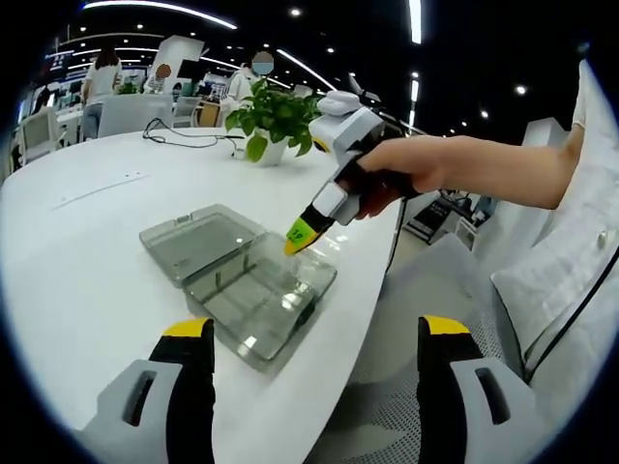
distance camera to the box located at (237, 275): 25.7 cm
farther target (the spot at pixel (164, 138), the spot at pixel (368, 196)): the spot at pixel (164, 138)
depth of the spot at pixel (357, 304): 29.5 cm
farther one between the spot at pixel (228, 251) and the spot at pixel (223, 77): the spot at pixel (223, 77)
the spot at pixel (436, 295) depth value: 24.6 cm
the spot at pixel (231, 154) camera range: 69.5 cm
3D distance between the box located at (237, 275) and the spot at pixel (164, 138): 80.3 cm
